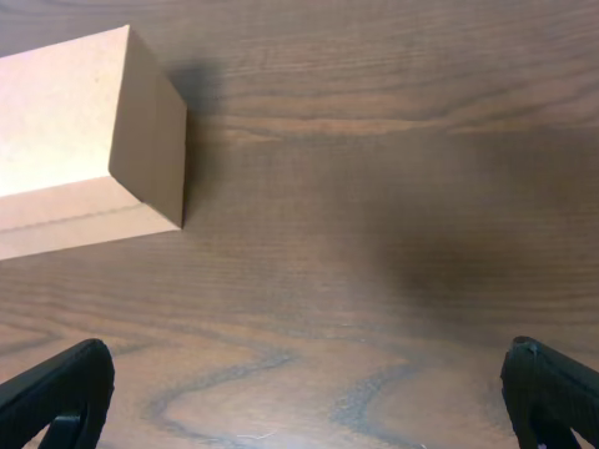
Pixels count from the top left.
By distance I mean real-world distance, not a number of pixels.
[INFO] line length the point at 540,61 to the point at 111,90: 13.1 inches
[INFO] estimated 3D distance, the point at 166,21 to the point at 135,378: 14.7 inches
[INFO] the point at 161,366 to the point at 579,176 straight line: 13.1 inches
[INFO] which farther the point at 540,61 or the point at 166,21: the point at 166,21
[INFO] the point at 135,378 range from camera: 11.8 inches
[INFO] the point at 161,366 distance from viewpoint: 11.8 inches
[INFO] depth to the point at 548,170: 11.5 inches
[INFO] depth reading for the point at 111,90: 10.9 inches
